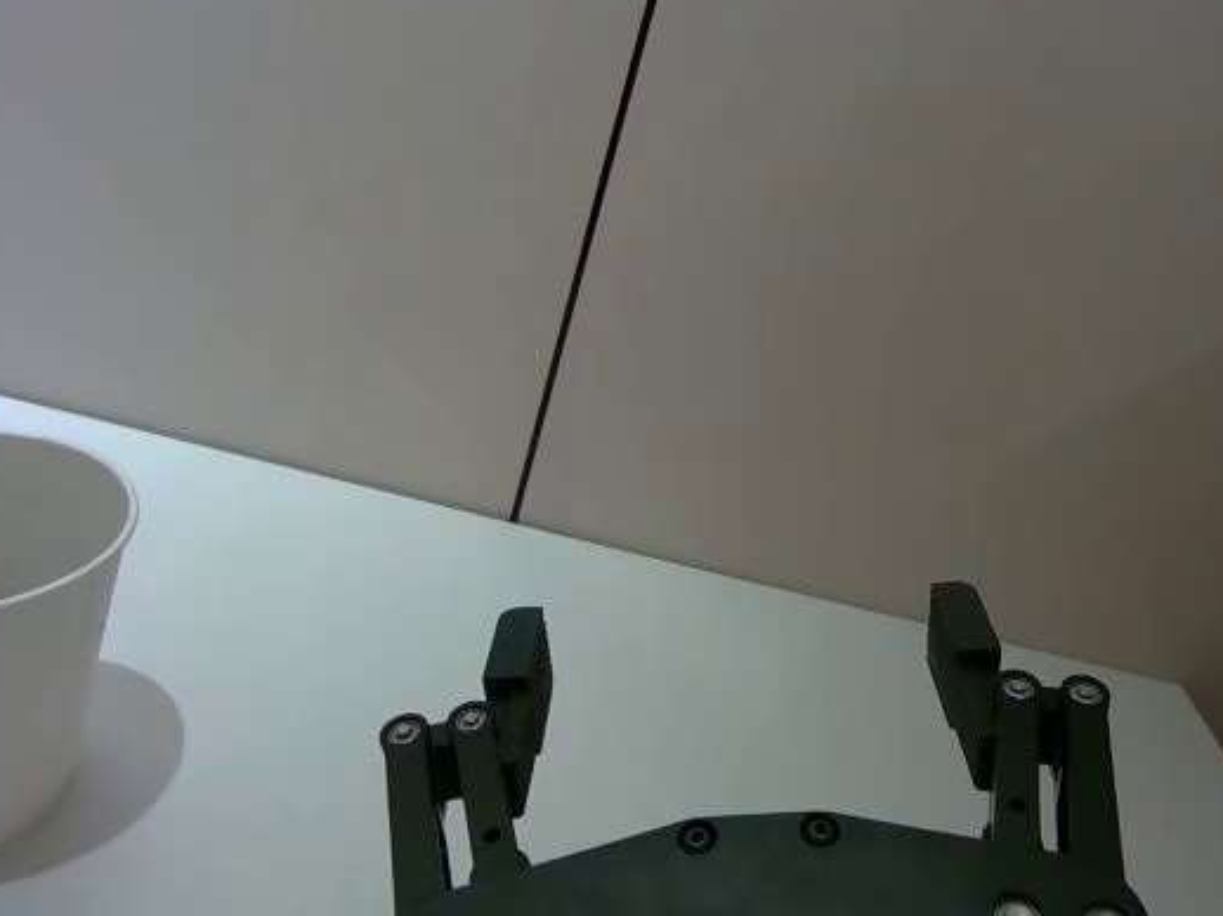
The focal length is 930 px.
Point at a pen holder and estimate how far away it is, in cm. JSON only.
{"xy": [27, 645], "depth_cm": 25.0}
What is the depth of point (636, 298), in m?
0.453
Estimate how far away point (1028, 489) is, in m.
0.492
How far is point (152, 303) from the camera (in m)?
0.459
